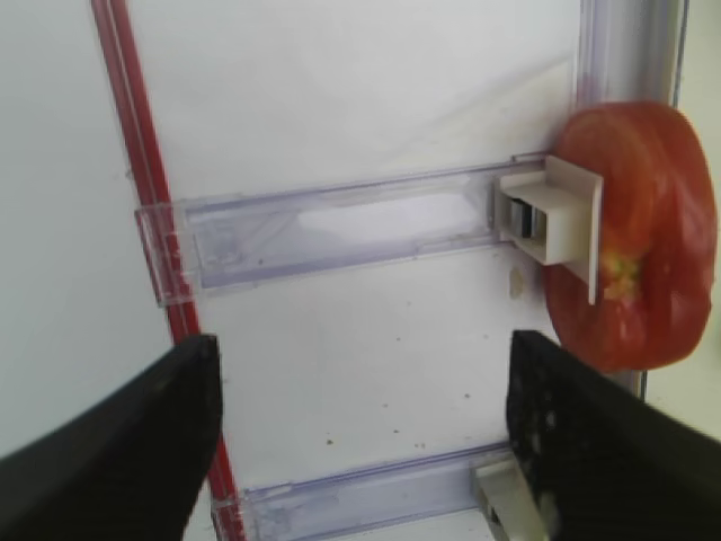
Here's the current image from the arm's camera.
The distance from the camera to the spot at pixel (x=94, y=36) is 18.1 cm.
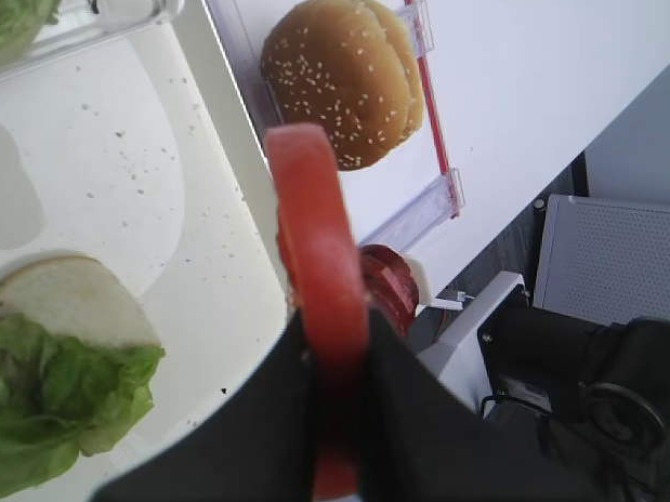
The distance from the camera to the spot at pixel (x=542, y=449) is 52.0 cm.
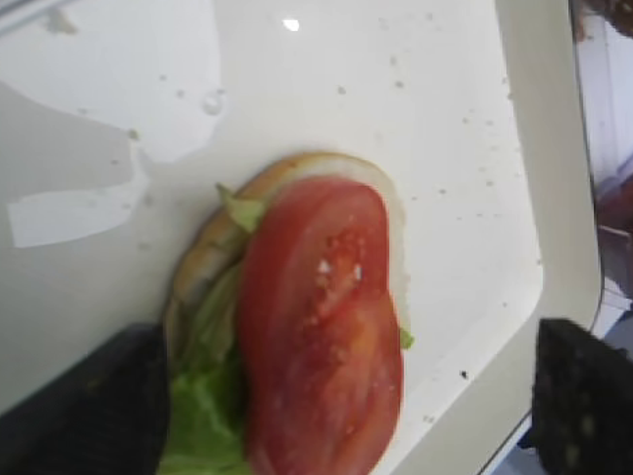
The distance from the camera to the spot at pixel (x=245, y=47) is 17.2 cm.
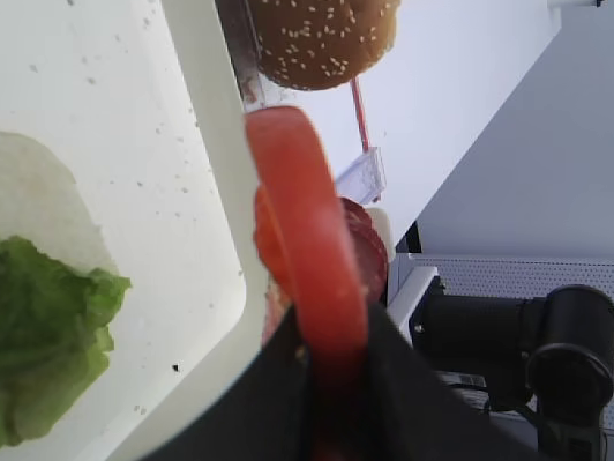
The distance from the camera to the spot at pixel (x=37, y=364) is 17.0 cm.
